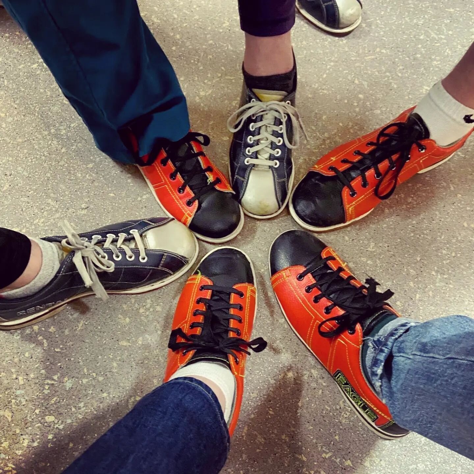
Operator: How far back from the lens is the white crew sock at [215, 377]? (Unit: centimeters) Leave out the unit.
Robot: 55.5
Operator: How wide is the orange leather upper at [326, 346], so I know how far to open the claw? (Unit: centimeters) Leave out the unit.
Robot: 11.8
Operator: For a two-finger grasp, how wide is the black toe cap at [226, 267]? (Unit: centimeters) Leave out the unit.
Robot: 7.3
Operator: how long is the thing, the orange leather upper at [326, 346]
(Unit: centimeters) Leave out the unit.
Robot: 23.9
